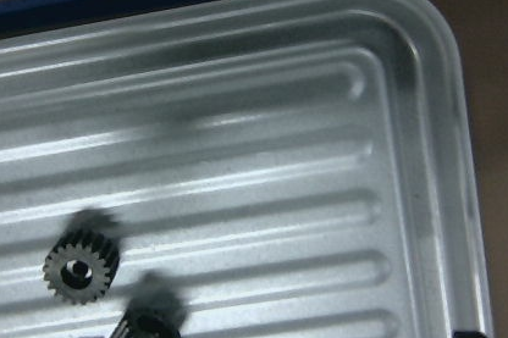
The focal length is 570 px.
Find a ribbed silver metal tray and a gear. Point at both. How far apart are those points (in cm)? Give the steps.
Ribbed silver metal tray: pixel (272, 140), depth ≈ 17.4 cm
Gear: pixel (79, 266), depth ≈ 18.0 cm
Offset across the image ≈ 7.2 cm
Depth offset = 18.0 − 17.4 = 0.6 cm
Straight-line distance = √(offset across the image² + depth offset²) = √(7.2² + 0.6²) = 7.2 cm
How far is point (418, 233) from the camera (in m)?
0.177
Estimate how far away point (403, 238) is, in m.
0.177
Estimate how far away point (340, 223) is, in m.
0.177
